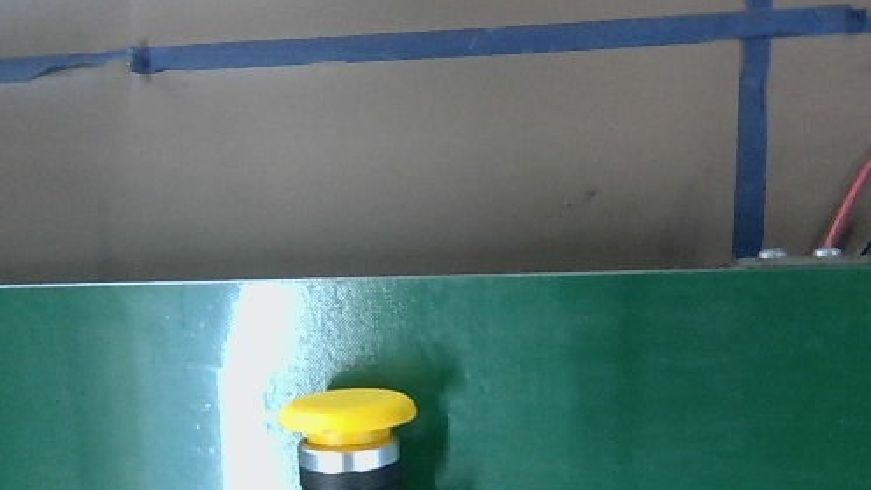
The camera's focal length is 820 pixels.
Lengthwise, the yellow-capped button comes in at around 3.8 centimeters.
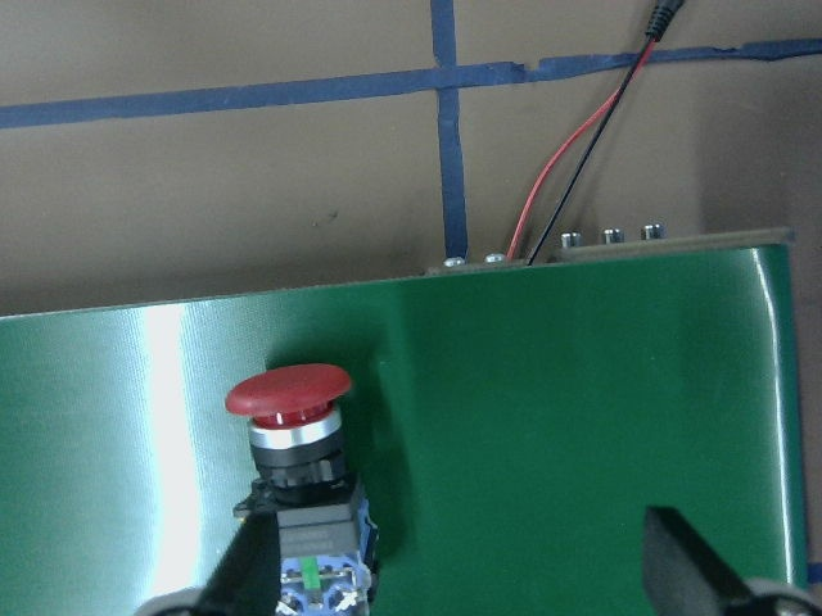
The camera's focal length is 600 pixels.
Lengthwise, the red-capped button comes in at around 4.0 centimeters.
